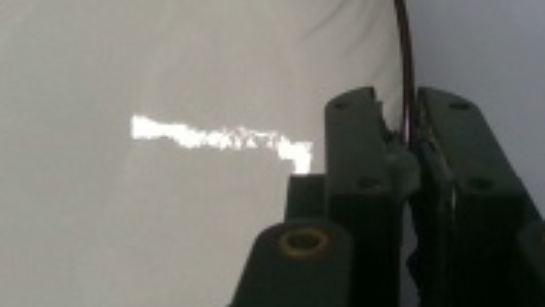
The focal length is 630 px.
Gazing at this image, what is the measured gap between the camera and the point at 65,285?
0.550 ft

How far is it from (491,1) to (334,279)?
89mm

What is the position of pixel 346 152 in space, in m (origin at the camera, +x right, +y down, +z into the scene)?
(0.010, 0.000, 0.085)

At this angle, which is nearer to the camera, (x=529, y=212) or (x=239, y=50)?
(x=529, y=212)

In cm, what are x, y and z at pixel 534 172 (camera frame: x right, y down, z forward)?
(5.2, 0.4, 11.9)

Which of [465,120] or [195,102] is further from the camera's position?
[195,102]

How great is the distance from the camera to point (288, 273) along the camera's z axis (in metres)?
0.067

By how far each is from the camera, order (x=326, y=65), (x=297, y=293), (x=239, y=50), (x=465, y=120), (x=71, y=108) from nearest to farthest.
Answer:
(x=297, y=293)
(x=465, y=120)
(x=326, y=65)
(x=239, y=50)
(x=71, y=108)

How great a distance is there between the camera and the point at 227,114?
0.497 feet

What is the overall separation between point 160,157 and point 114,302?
0.117 feet

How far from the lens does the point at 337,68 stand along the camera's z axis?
0.415 ft

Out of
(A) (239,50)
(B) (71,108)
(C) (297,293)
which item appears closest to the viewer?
(C) (297,293)

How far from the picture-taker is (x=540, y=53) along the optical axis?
123 millimetres

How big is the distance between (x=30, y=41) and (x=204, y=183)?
75 millimetres

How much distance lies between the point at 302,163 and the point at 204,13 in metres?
0.054

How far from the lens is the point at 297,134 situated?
0.136 meters

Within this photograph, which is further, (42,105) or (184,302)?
(42,105)

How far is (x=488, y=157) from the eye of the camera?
7.8 cm

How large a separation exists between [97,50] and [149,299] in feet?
0.230

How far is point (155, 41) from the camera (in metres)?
0.168

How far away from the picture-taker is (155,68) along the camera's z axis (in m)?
0.168

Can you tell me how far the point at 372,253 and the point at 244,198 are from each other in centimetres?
6.6

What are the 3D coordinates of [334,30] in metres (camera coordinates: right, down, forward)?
(0.013, -0.025, 0.127)
